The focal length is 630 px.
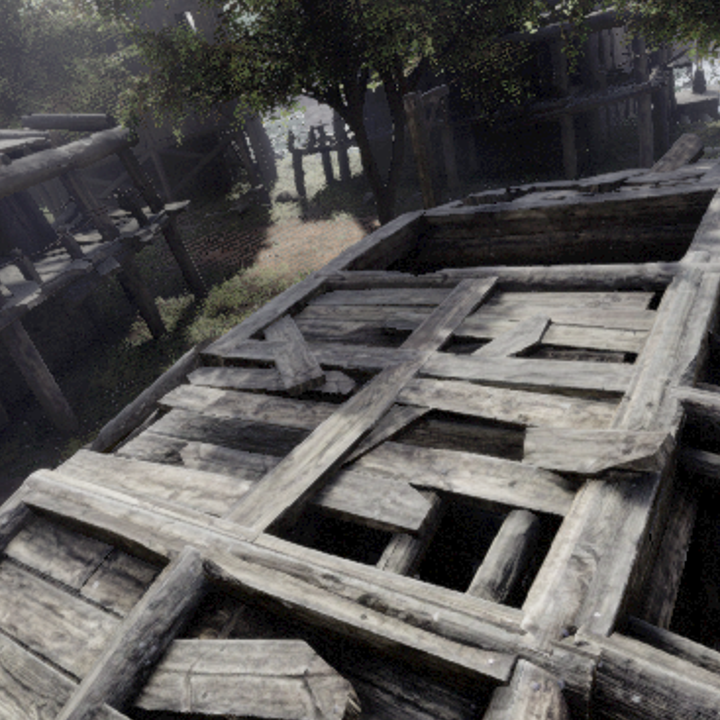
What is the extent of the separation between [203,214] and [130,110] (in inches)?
530

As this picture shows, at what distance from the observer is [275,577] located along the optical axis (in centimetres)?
370

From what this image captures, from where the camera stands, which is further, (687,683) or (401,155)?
(401,155)

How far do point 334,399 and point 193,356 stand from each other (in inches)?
95.5

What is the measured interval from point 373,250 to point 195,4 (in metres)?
23.8

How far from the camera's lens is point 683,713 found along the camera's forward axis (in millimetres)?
2638

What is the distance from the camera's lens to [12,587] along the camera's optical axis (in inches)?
187

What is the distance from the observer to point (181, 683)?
3.47 m

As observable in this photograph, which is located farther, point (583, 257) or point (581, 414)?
point (583, 257)

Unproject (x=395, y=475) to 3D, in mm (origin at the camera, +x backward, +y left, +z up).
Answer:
(-4504, -250, -828)

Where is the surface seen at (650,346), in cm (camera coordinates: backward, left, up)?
(-501, -231, 11)

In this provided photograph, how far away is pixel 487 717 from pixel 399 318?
14.2 feet

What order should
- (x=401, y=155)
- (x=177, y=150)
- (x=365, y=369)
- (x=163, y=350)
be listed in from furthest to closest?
1. (x=177, y=150)
2. (x=401, y=155)
3. (x=163, y=350)
4. (x=365, y=369)

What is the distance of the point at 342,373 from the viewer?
19.3 ft

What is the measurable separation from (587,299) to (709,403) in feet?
7.06

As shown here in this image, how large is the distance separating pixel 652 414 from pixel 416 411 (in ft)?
5.67

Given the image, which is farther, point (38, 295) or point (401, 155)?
point (401, 155)

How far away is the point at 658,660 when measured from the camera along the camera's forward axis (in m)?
2.80

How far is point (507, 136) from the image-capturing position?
24.7 m

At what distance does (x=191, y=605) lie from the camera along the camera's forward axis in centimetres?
388

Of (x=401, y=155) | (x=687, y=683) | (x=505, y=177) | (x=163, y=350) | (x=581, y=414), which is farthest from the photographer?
(x=505, y=177)

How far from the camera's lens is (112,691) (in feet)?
11.6

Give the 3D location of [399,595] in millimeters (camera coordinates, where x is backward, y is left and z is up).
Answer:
(-3349, -206, -1251)
